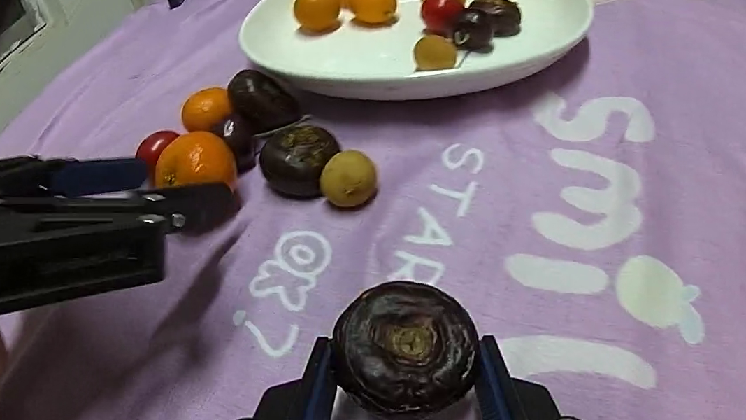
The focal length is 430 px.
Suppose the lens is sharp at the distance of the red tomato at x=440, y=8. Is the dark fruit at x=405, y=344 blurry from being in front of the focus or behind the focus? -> In front of the focus.
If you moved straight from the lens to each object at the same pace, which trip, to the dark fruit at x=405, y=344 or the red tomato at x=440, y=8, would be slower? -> The red tomato.
